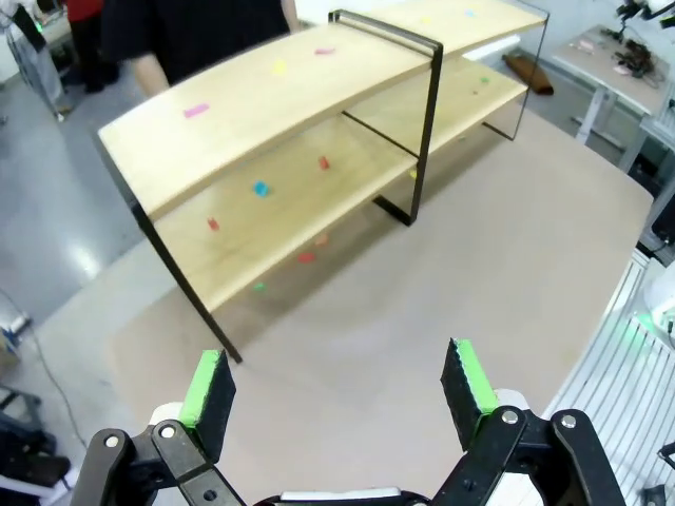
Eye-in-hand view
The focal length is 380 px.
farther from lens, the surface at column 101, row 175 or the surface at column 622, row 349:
surface at column 101, row 175
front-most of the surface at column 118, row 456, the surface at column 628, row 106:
surface at column 118, row 456
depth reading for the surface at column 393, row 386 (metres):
0.5
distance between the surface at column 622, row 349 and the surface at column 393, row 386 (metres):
0.6
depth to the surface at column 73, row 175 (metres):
2.2
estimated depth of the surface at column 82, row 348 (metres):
1.5
